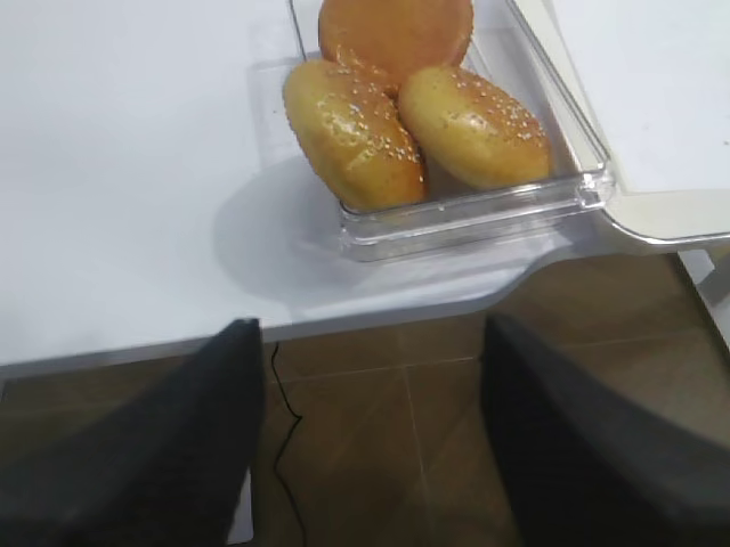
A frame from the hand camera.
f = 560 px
Query: Relative to the camera, is the spot at (x=184, y=101) farther off than the spot at (x=495, y=234)?
Result: yes
Query: How far do you reckon the spot at (x=507, y=372) is from the bun bin seen at (x=456, y=222)? No need to be exact.
Result: 17 centimeters
Query: What depth would a depth sensor at the camera report for the bun bin seen at (x=456, y=222)? No need to be exact.
Result: 27 centimeters
Query: Say how much deeper the spot at (x=659, y=324) sits than the spot at (x=116, y=188). No need to be exact.
Result: 81 centimeters
Query: Report the depth value at the spot at (x=392, y=342). No need to be exact.
Result: 113 centimeters
Query: What distance is the spot at (x=137, y=228) from the camera at? No need to be exact.
Result: 31 centimeters
Query: What's the depth to the spot at (x=507, y=372)? No need to be exact.
Result: 10 centimeters
